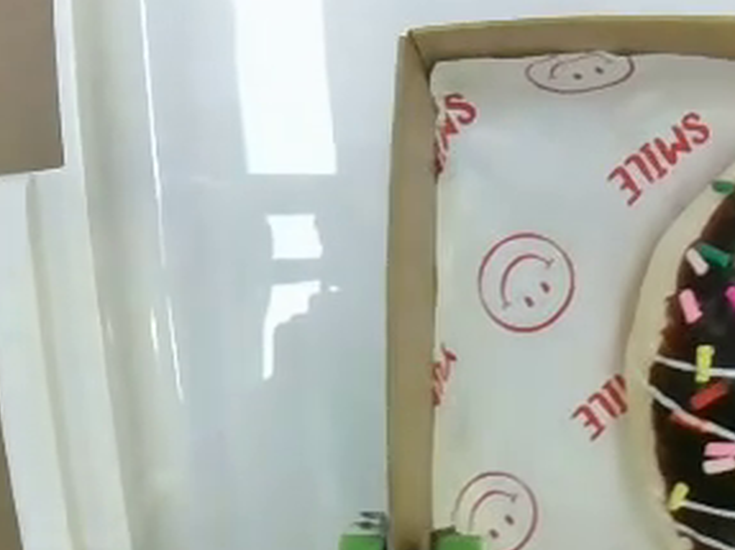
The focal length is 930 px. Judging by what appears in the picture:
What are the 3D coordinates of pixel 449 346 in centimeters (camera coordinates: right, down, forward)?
(1.5, 1.3, 16.6)

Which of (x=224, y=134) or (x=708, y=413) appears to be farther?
(x=224, y=134)

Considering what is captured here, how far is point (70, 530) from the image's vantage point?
0.150 m

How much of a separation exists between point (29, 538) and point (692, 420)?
11.4 cm

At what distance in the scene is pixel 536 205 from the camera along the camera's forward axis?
6.28 inches

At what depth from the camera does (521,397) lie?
0.168 meters

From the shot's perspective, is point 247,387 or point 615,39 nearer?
point 615,39

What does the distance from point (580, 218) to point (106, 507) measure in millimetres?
97

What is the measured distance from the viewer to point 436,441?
0.549 ft

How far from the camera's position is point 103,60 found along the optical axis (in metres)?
0.155

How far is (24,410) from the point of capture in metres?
0.148

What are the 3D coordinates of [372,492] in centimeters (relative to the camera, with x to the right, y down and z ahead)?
(0.1, 4.1, 17.1)

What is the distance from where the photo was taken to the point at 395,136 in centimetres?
14.5

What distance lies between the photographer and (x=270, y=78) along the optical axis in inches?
6.48

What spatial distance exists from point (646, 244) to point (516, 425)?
4.1cm

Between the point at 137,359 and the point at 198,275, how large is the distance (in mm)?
19

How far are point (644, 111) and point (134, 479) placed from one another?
0.111 m

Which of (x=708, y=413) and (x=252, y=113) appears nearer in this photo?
(x=708, y=413)

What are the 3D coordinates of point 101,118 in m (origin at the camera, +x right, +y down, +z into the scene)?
(-0.046, -0.027, 0.155)

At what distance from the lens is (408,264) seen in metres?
0.152

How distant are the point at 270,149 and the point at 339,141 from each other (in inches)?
0.49
